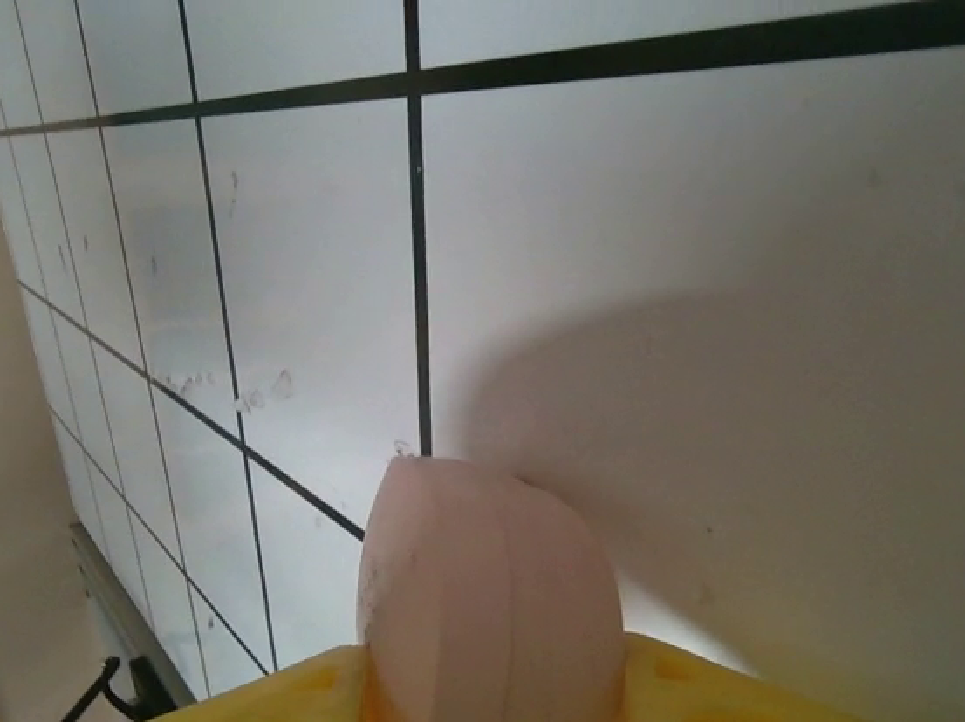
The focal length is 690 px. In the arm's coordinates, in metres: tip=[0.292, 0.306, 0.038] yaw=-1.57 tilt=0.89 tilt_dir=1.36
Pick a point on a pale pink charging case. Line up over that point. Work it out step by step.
Pale pink charging case: pixel (491, 654)
Going straight down, the gripper lands at: (489, 680)
Gap right in the picture ≈ 0.009 m
Gap up in the picture ≈ 0.011 m
Picture right, in the arm's axes = (cos(yaw), sin(yaw)) = (cos(-1.57), sin(-1.57)) = (0.001, -1.000)
Picture up, in the arm's axes = (-sin(yaw), cos(yaw)) = (1.000, 0.001)
Move = gap right * picture right + gap up * picture up = 0.009 * (0.001, -1.000) + 0.011 * (1.000, 0.001) = (0.011, -0.009) m
Target = tip + move = (0.292, 0.306) + (0.011, -0.009) = (0.303, 0.297) m
Length of the move = sqrt(0.011^2 + (-0.009)^2) = 0.014 m
Lined up to begin with (within 0.02 m)? 0.014 < 0.02, so yes
